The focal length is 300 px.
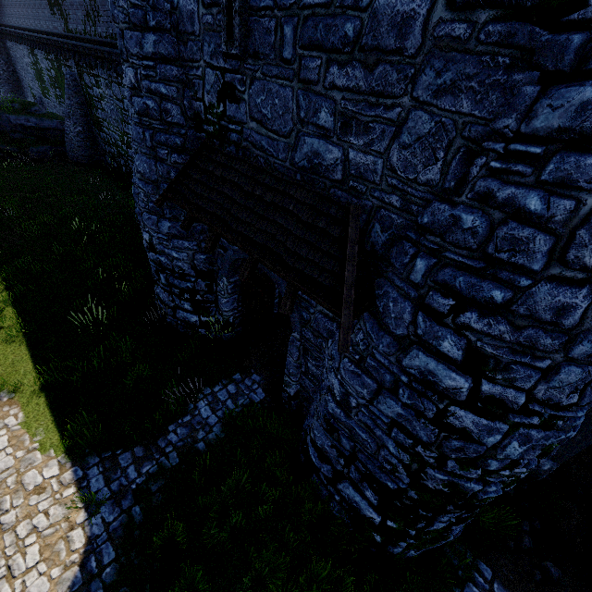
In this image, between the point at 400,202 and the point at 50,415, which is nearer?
the point at 400,202

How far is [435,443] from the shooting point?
448 centimetres

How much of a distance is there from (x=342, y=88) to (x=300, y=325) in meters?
4.64

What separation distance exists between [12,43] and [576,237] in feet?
160

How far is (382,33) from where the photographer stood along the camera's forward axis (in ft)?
11.6

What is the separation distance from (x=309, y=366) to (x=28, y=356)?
8543mm

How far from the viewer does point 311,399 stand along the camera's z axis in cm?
809

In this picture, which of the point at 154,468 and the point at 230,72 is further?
the point at 154,468

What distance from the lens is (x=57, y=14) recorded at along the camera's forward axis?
1736 cm

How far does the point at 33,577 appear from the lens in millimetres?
5422

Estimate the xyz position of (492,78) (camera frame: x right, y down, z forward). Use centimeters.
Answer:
(199, -221, 300)

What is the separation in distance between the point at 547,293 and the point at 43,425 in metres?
10.5

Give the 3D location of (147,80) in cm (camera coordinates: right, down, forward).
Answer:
(-343, -497, 684)

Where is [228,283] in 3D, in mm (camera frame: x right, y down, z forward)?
(-2062, -379, 8977)

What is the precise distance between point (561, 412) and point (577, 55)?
12.6ft

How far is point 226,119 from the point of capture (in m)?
6.19

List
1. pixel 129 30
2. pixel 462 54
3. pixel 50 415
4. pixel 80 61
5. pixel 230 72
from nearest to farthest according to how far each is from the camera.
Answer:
pixel 462 54
pixel 230 72
pixel 129 30
pixel 50 415
pixel 80 61

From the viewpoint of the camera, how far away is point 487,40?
2920 mm

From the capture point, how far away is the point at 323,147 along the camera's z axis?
187 inches

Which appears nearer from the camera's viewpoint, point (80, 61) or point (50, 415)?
point (50, 415)

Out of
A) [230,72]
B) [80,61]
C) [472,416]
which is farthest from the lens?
[80,61]

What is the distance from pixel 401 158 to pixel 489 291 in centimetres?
203

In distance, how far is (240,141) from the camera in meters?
6.12
